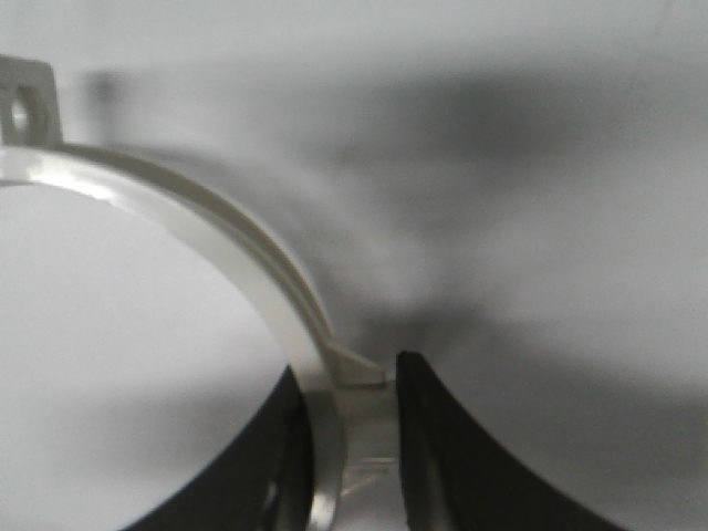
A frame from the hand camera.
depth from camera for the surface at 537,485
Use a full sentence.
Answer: Seen from the camera, the surface at 537,485 lies at a depth of 68 mm.
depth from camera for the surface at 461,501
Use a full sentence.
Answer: Seen from the camera, the surface at 461,501 lies at a depth of 65 mm.
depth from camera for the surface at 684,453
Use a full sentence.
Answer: Seen from the camera, the surface at 684,453 lies at a depth of 138 mm.
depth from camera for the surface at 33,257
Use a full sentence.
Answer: Seen from the camera, the surface at 33,257 lies at a depth of 133 mm.
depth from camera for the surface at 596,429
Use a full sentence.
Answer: Seen from the camera, the surface at 596,429 lies at a depth of 137 mm.
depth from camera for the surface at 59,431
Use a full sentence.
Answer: Seen from the camera, the surface at 59,431 lies at a depth of 141 mm.
